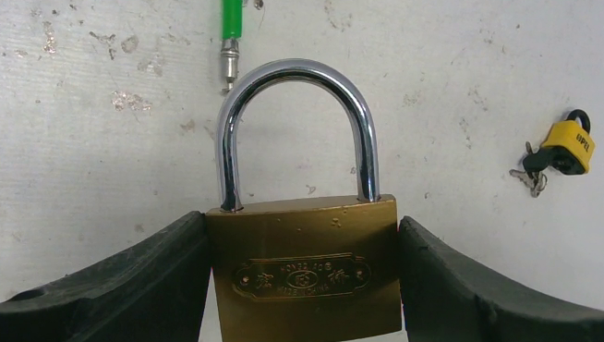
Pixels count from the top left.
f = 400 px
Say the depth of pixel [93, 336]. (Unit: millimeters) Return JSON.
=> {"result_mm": 69}
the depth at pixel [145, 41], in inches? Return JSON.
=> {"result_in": 9.2}
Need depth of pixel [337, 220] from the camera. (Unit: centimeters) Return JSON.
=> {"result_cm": 12.9}
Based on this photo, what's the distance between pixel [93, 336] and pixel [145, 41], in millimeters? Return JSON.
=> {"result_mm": 203}
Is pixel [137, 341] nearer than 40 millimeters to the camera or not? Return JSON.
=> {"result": false}
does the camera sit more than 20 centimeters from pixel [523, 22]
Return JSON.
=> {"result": true}
